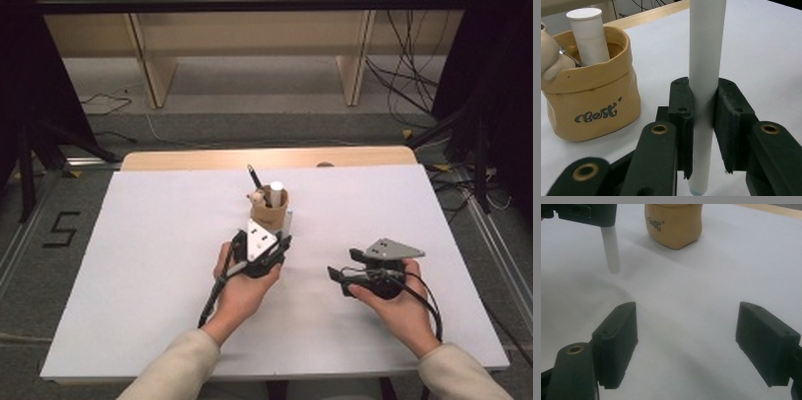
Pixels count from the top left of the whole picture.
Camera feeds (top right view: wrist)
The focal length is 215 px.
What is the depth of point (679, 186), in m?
0.159
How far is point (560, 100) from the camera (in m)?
0.158
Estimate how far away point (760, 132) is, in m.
0.068
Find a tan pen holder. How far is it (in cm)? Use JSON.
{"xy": [591, 93], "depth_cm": 16.0}
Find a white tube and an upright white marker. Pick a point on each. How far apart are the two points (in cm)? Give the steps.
White tube: pixel (589, 37), depth ≈ 17.1 cm
Upright white marker: pixel (707, 51), depth ≈ 8.4 cm
Difference across the image ≈ 8.8 cm
Depth difference = 17.1 - 8.4 = 8.7 cm
Distance = √(difference across the image² + depth difference²) = √(8.8² + 8.7²) = 12.4 cm
